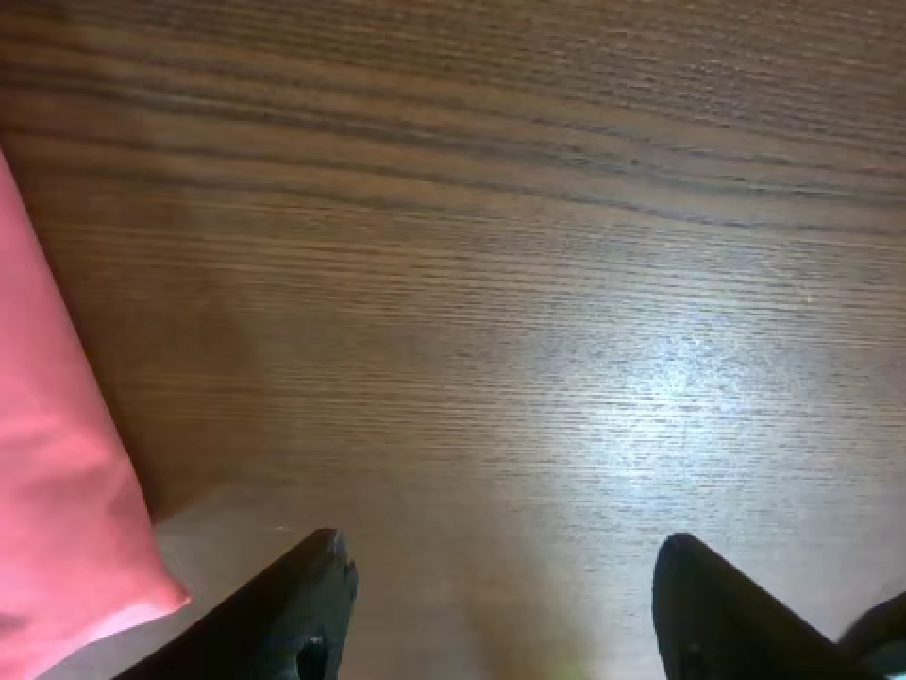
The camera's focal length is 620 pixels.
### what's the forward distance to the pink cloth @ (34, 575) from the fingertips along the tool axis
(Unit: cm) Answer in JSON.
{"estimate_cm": 4.7}

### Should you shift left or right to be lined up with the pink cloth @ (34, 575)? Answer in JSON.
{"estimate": "left"}

